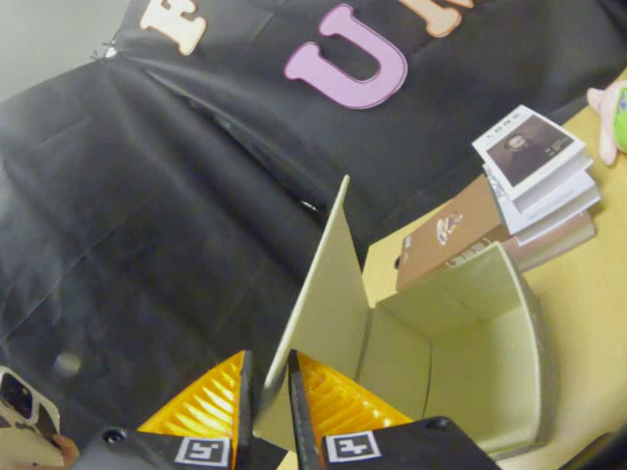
Compute the norm of the vector from the spot at [428, 53] to the spot at [302, 248]. Measure in cm. No need to be exact. Digits only.
Answer:
80
Which is nearer to us in this shot, the spot at [186, 432] or the spot at [497, 338]?
Answer:
spot at [186, 432]
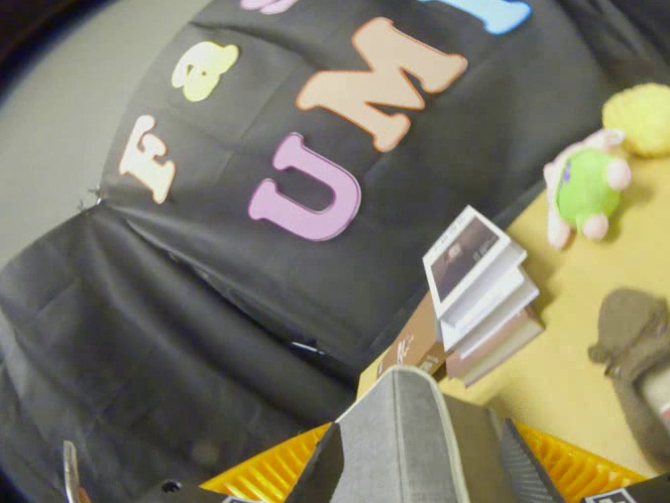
Compute the norm of the vector from the spot at [317, 296] to the spot at [371, 302]. Measure in cm. No need to be exact. Digits only.
Answer:
19
Which is nearer to us in this shot, the spot at [287, 150] or the spot at [206, 476]?
Answer:
spot at [206, 476]
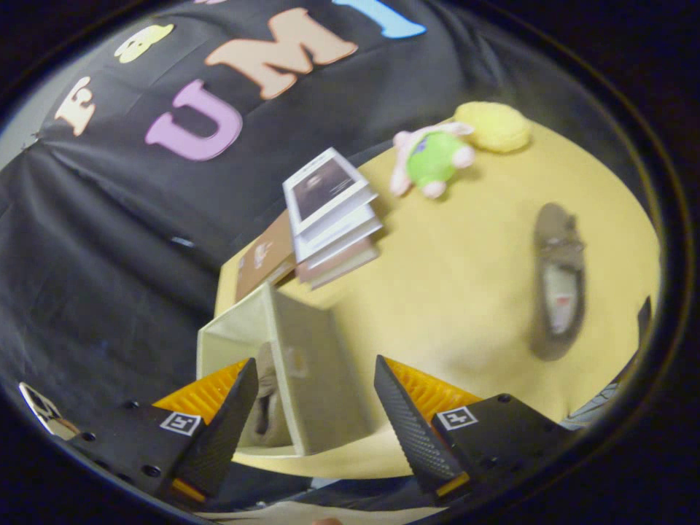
Compute the norm of the vector from the spot at [243, 114] to the spot at [360, 358]. Measure in cm. No need to be exact. Digits only.
Answer:
88
Which is nearer to us in this shot, the spot at [270, 152] or the spot at [243, 114]?
Answer:
spot at [243, 114]
